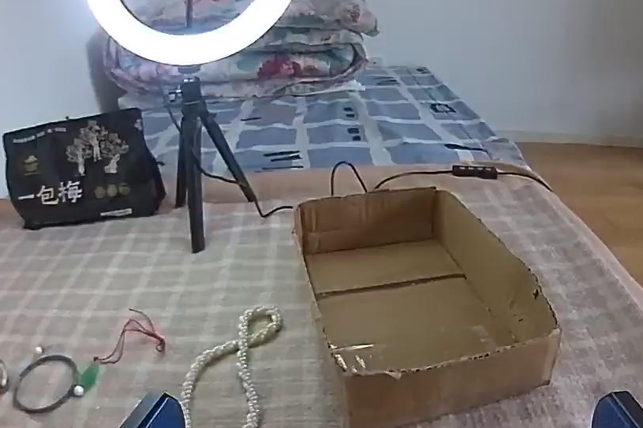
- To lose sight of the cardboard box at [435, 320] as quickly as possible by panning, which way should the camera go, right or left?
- Left
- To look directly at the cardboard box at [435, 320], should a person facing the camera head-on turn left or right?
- Left
